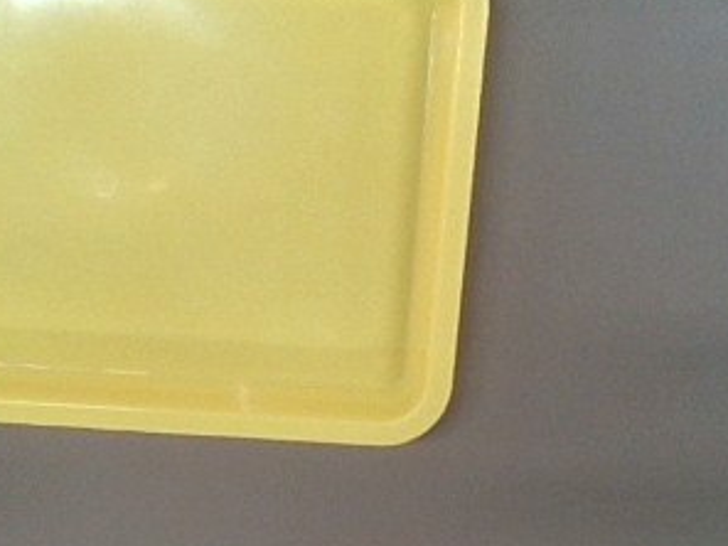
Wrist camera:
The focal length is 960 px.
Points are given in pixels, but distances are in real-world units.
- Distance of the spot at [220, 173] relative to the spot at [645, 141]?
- 22.7 cm
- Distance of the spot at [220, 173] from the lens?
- 51.9 cm
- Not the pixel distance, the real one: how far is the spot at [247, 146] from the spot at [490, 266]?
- 14.7 cm
